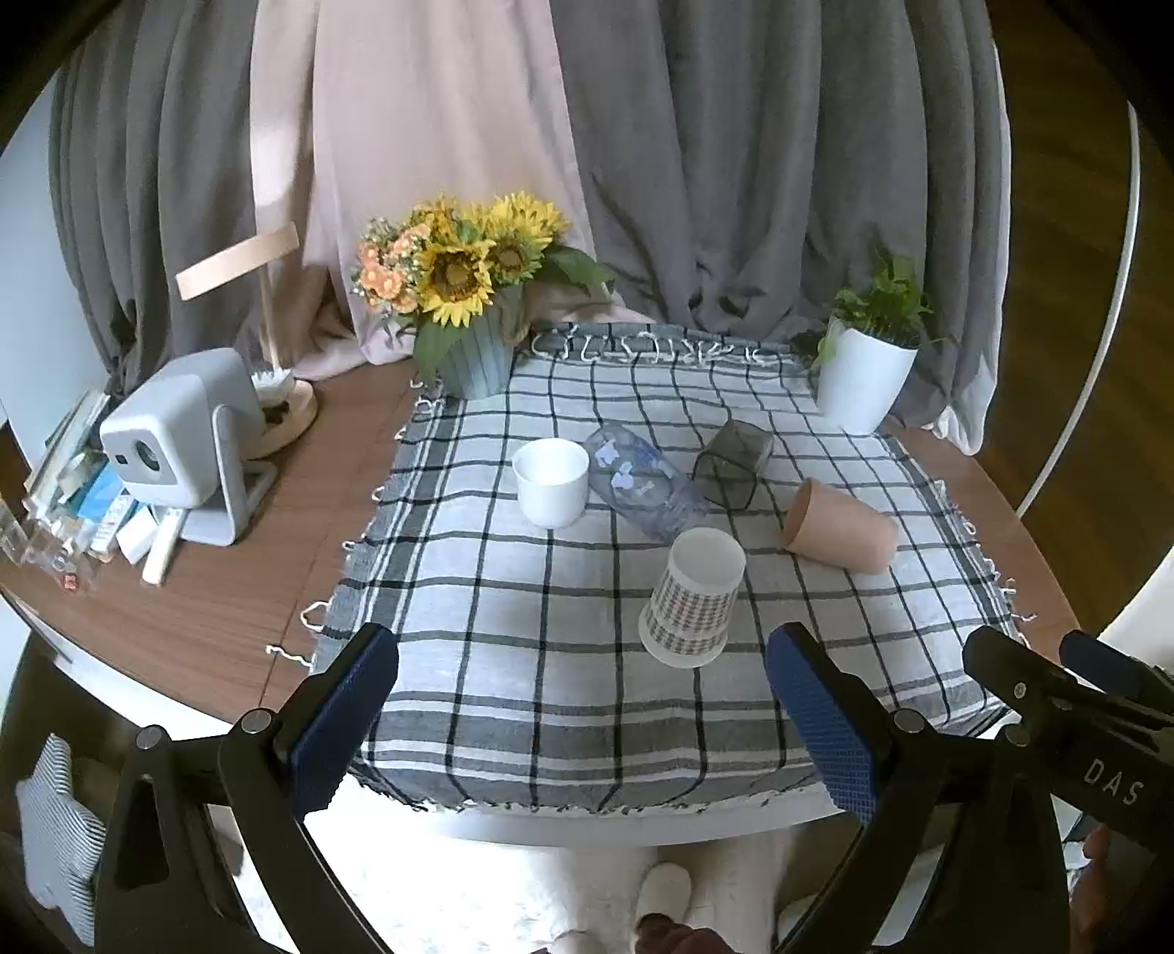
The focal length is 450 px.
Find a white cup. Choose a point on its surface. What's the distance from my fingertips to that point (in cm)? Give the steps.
Where the fingertips would meet: at (580, 615), depth ~ 13.1 cm
White cup: at (551, 481), depth ~ 41.2 cm
Ahead = object depth - fingertip depth = 41.2 - 13.1 = 28.1 cm
Right of the fingertips ~ -2.7 cm
Down from the fingertips ~ -4.9 cm
Total distance = sqrt(ahead**2 + right**2 + down**2) = sqrt(28.1**2 + (-2.7)**2 + (-4.9)**2) = 28.7 cm
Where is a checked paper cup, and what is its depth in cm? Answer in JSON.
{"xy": [694, 600], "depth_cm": 28.0}
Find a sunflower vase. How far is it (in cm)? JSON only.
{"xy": [474, 353], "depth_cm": 54.4}
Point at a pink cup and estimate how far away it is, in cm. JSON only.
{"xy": [841, 525], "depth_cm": 35.8}
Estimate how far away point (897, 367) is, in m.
0.481
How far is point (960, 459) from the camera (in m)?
0.555
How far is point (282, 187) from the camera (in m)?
0.447
